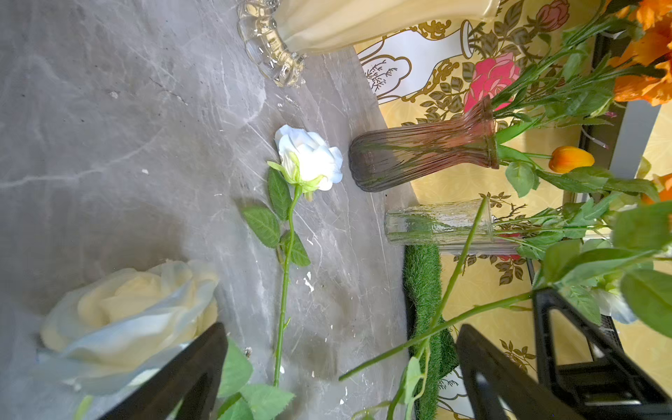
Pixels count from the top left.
**how wide the pale blue-white rose at (311, 161) is? Reply in plain English.**
Something like 72 millimeters.

**Now determine: the cream rose at (122, 324) or the orange-yellow tulip at (570, 158), which is farther from the camera? Reply in plain English.**
The orange-yellow tulip is further away.

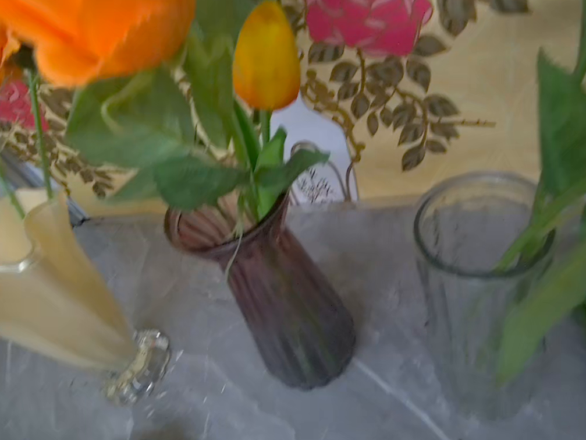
**how wide the orange-yellow tulip at (267, 66) is? Reply in plain English.**
Something like 30 millimeters.

**Now determine: the green stem at (11, 195) or the orange-yellow tulip at (267, 66), which is farther from the camera? Reply in plain English.**
The green stem is further away.

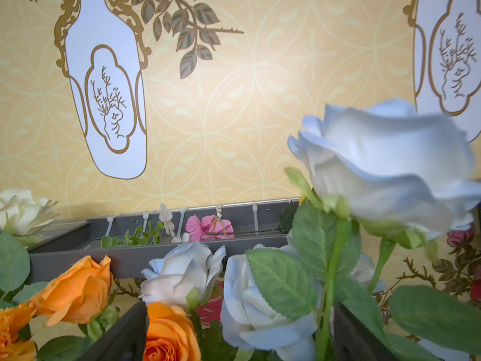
**Now determine: the pale blue-white rose at (189, 269) or the green stem at (324, 335), which is farther from the camera? Reply in plain English.**
The pale blue-white rose is further away.

